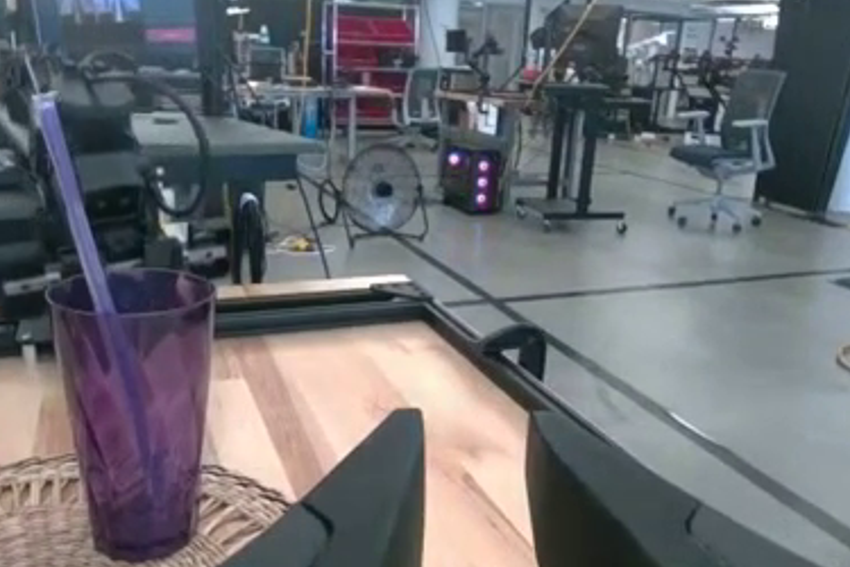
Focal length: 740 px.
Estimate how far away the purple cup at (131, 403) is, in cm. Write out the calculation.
Physical size ≈ 16.6 cm
Opposite edges: (131, 271), (131, 559)
Apparent size = 559 - 271 = 288 px
Depth = focal length · physical size / apparent size = 740 · 16.6 / 288 = 42.7 cm
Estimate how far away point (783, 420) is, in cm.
258.0
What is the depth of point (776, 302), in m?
3.827
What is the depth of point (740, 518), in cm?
201.0
